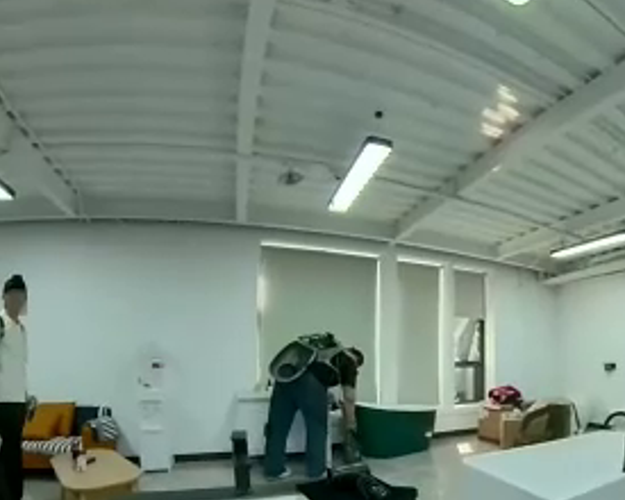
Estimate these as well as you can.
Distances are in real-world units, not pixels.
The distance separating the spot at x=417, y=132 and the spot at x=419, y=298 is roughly 2.75 metres.
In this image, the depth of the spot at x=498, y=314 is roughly 4.97 metres.
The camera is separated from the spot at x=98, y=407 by 3.54 metres.
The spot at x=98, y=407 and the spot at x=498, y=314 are 5.72 metres apart.
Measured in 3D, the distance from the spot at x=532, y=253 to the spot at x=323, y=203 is 3.62 metres.
